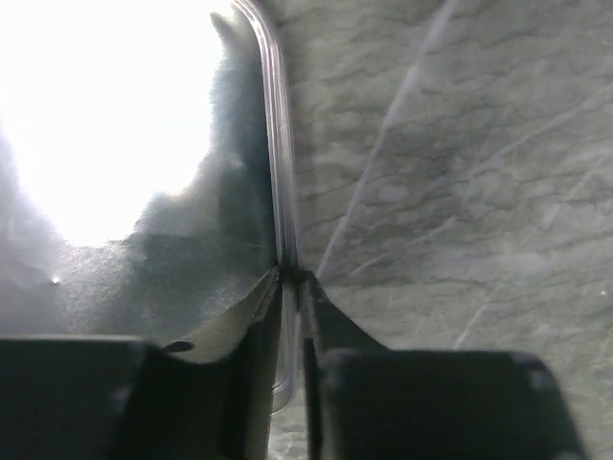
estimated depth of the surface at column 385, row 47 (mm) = 107
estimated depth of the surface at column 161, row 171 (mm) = 126
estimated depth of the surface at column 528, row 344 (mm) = 178
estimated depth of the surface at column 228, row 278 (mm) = 152
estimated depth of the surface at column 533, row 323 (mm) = 170
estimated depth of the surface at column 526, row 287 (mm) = 158
